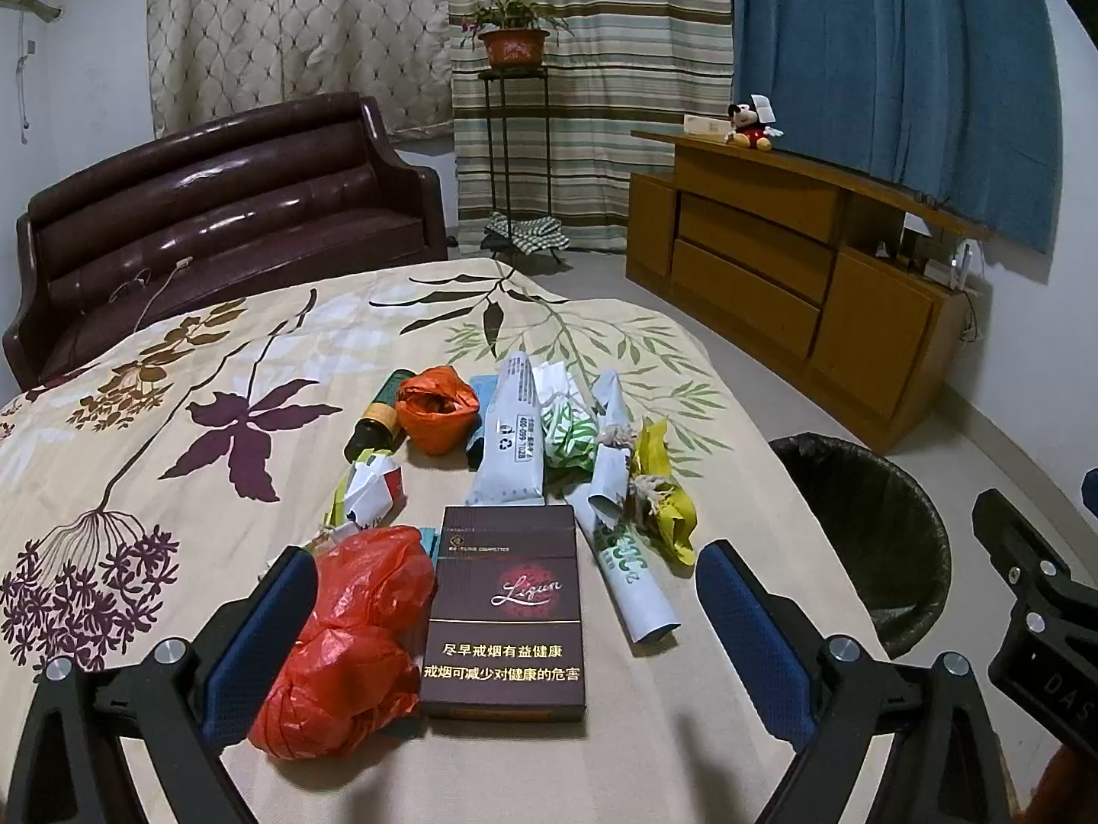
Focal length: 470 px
From the camera's view, which side of the yellow wrapper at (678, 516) should I push, right or left, to slide it away from the potted plant?
Options: right | left
-> left
Comparing closeness to the camera, which of these claims is a mistake: the potted plant is nearer or the yellow wrapper is nearer?
Options: the potted plant is nearer | the yellow wrapper is nearer
-> the potted plant is nearer
After a quarter turn counterclockwise, is the yellow wrapper below or above the potted plant?
Options: above | below
-> above
With equal real widths, which would appear wider in the image: the potted plant or the yellow wrapper?
Options: the potted plant | the yellow wrapper
-> the yellow wrapper
If the photo were mistakenly rotated 180 degrees and then flipped top-to-bottom, which side of centre would the red plastic bag at (347, 677) be on, left or right?
Options: left | right
-> right
